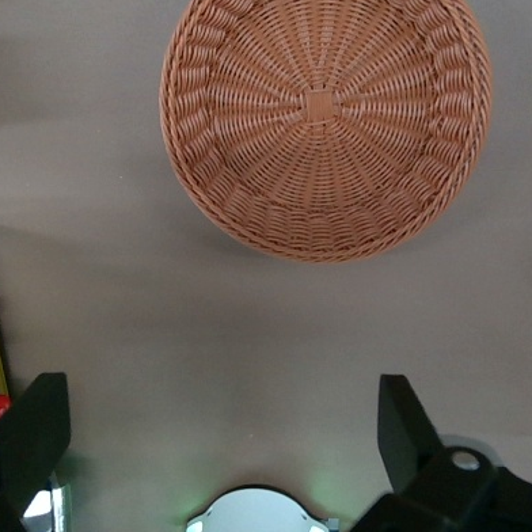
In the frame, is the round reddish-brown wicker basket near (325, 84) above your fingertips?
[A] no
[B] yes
B
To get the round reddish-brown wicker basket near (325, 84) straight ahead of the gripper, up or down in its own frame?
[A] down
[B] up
B
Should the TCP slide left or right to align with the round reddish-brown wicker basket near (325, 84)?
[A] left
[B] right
B
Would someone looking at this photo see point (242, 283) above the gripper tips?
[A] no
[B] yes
B
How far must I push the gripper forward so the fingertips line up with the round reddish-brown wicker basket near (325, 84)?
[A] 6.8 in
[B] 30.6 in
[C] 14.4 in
C
